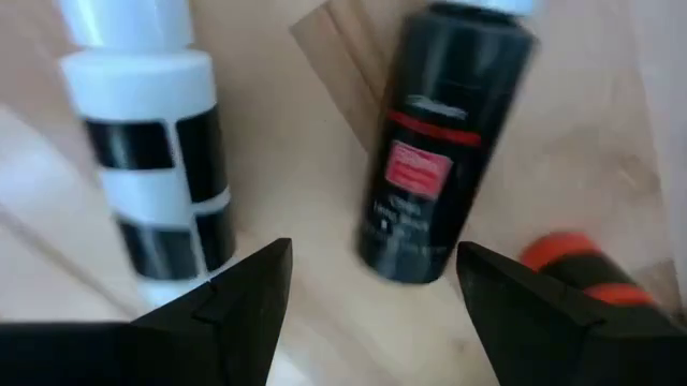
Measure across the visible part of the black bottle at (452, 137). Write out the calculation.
True size ≈ 3.1 cm
Edge pixels: (383, 118), (494, 149)
Apparent size = √((494 - 383)² + (149 - 118)²) = 115 px
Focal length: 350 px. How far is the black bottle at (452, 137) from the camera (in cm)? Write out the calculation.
Distance = focal length × true size / apparent size = 350 × 3.1 / 115 = 9.4 cm
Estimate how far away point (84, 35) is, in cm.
7.5
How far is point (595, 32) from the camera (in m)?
0.104
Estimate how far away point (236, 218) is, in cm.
13.4
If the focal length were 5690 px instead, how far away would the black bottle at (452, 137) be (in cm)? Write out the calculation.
Distance = focal length × true size / apparent size = 5690 × 3.1 / 115 = 153.4 cm
